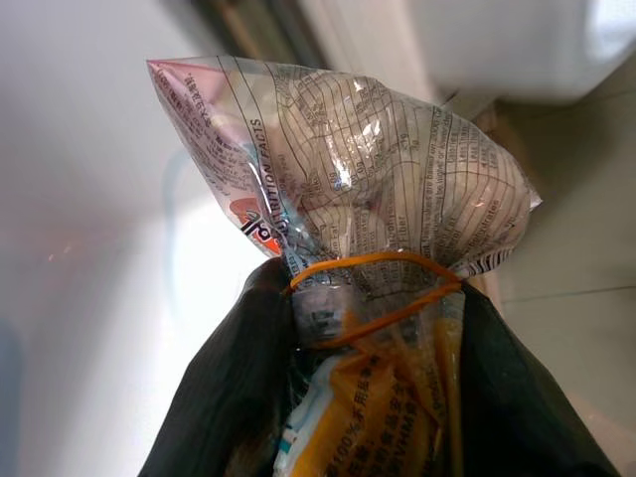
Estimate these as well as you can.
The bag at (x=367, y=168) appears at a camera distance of 0.072 m.
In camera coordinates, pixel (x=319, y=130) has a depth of 0.072 m.
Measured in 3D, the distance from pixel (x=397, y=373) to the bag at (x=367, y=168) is 0.035 m.
